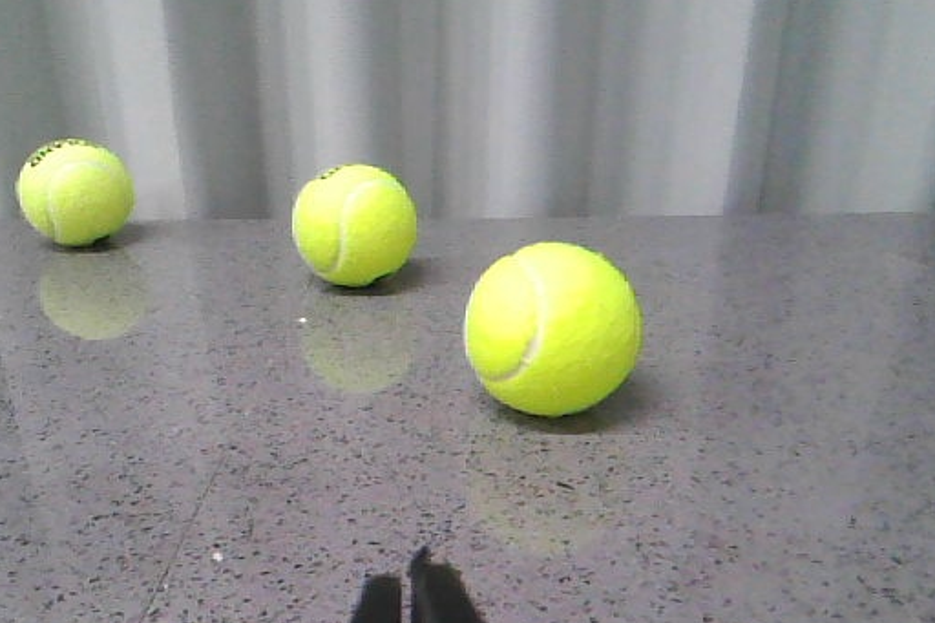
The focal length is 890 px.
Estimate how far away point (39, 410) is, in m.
0.368
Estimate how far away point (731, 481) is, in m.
0.296
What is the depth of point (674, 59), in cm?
61.1
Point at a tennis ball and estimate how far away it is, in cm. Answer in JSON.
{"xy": [554, 313], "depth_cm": 31.2}
